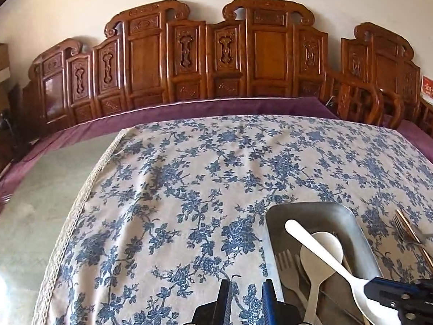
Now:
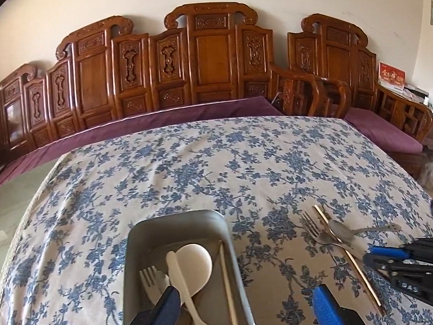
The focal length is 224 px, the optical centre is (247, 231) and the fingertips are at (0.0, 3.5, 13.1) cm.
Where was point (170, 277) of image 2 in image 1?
[304, 261]
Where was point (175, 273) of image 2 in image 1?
[314, 257]
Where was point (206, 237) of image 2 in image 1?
[322, 227]
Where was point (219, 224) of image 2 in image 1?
[343, 216]
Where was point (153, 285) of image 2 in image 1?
[286, 269]
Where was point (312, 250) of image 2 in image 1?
[401, 247]
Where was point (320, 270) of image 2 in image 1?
[408, 264]
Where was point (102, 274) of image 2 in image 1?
[214, 256]
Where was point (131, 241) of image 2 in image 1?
[268, 223]
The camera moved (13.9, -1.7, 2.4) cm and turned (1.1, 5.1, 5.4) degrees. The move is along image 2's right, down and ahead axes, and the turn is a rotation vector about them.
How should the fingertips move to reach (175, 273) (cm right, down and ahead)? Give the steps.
Same point in image 1: (314, 257)
Lens distortion: small
Without the rotation = (314, 257) rotated by (-1.1, -5.1, -5.4) degrees = (295, 255)
Parallax in x = 295 - 175 = 120 px
Pixels from centre = 295 - 247 = 48 px
Depth = (focal length * move right - pixels from centre * move ahead) / parallax = (224 * 13.9 - 48 * 2.4) / 120 = (3113.6 - 115.2) / 120 = 2998.4 / 120 = 25.0 cm
Right of the camera ~ -8.5 cm
Down from the camera ~ 4.9 cm
Offset = (right, down, depth) - fingertips = (-8.5, 4.9, 25.0) - (0.0, 3.5, 13.1) = (-8.5, 1.4, 11.9) cm
Would closing now pinch that exact spot? no
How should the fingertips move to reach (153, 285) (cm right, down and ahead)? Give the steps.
Same point in image 1: (286, 269)
Lens distortion: too large to triangulate
Estimated depth ~ 24.2 cm
Right of the camera ~ -11.1 cm
Down from the camera ~ 6.5 cm
Offset = (right, down, depth) - fingertips = (-11.1, 6.5, 24.2) - (0.0, 3.5, 13.1) = (-11.1, 3.0, 11.1) cm
Would closing now pinch that exact spot? no
